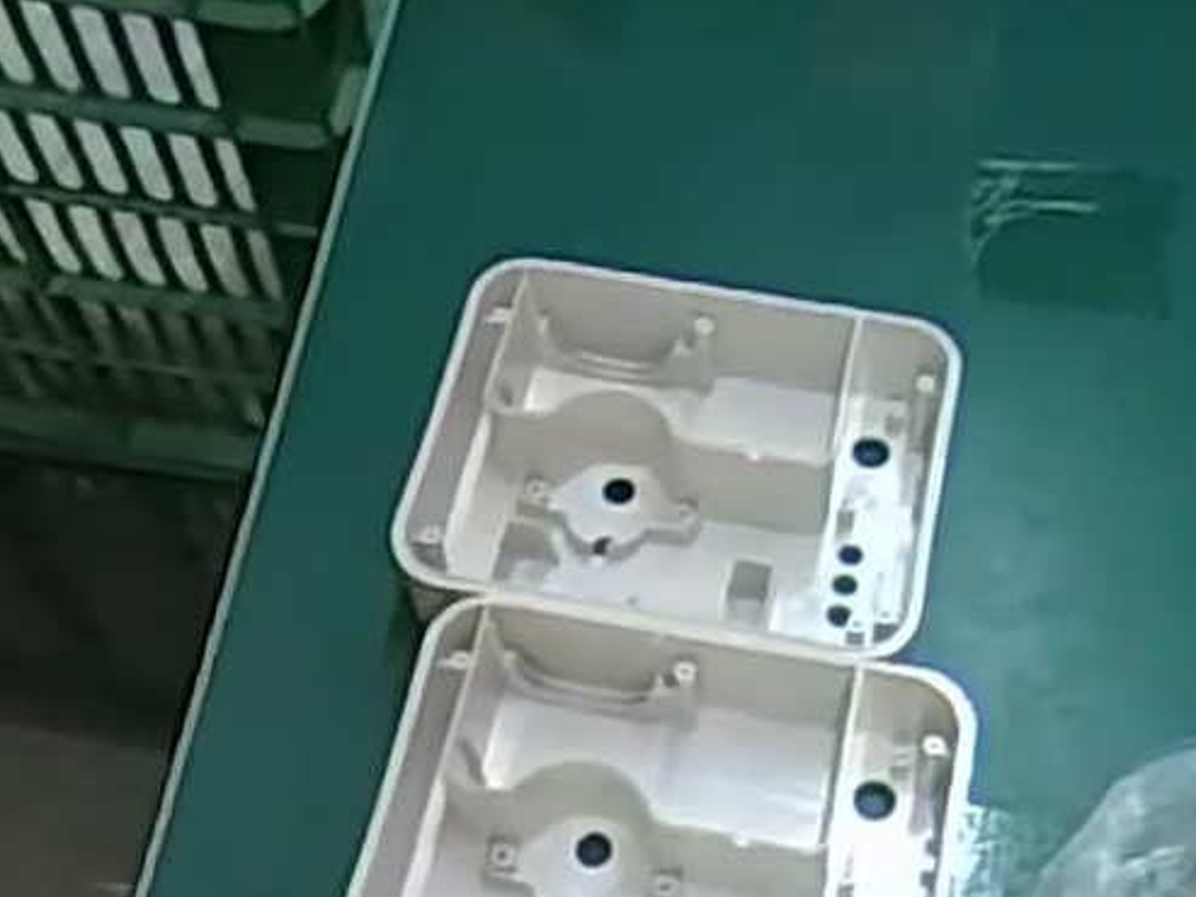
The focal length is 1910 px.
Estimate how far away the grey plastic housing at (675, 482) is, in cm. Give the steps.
Opposite edges: (424, 430), (938, 511)
Actual size ~ 13.1 cm
Apparent size = sqrt((938 - 424)**2 + (511 - 430)**2) = 520 px
Distance = focal length * actual size / apparent size = 1910 * 13.1 / 520 = 48.1 cm
